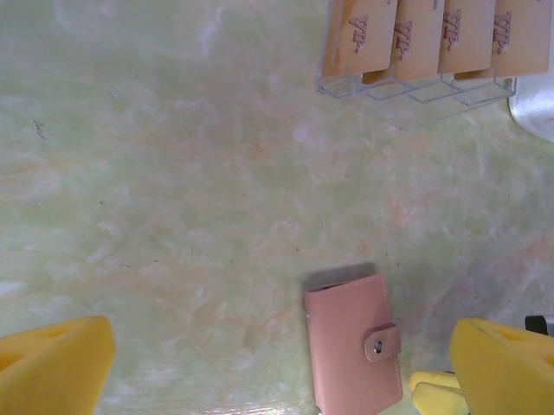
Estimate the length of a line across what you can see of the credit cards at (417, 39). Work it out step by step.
Real span ≈ 3.3 cm
Edge pixels: (394, 37), (440, 42)
Span in the image = √((440 − 394)² + (42 − 37)²) = 46 px
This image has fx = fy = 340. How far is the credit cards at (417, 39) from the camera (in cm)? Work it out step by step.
Depth = focal length × real span / span in the image = 340 × 3.3 / 46 = 24.4 cm
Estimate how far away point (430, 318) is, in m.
0.322
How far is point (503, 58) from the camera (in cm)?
23.6
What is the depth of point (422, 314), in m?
0.318
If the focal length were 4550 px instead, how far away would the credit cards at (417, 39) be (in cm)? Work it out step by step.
Depth = focal length × real span / span in the image = 4550 × 3.3 / 46 = 326.4 cm
